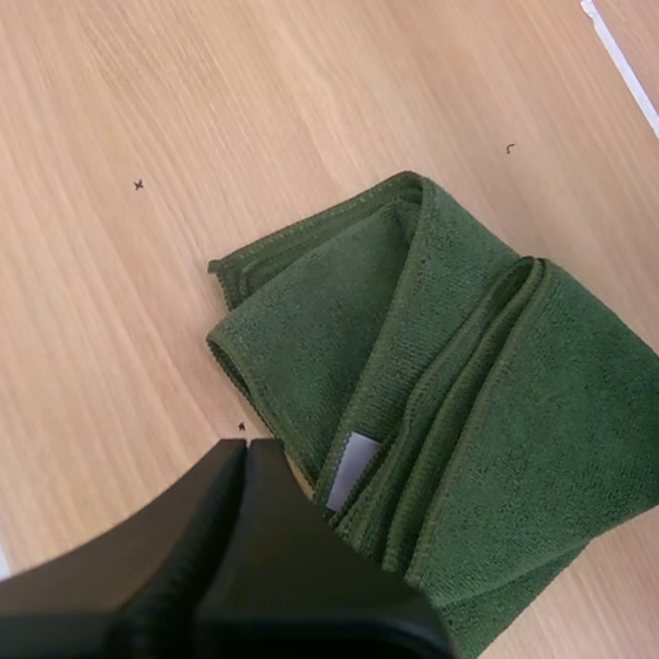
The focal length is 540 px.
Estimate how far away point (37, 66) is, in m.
0.250
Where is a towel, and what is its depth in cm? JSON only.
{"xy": [503, 411], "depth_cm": 22.2}
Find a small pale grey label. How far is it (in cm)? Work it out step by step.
Pixel: (352, 471)
Edges: (334, 511), (366, 437)
Span in the image = √((366 - 334)² + (511 - 437)²) = 81 px
True span ≈ 3.3 cm
Distance = focal length · true span / span in the image = 540 · 3.3 / 81 = 22.0 cm
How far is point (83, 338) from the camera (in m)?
0.224
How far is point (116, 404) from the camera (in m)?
0.222
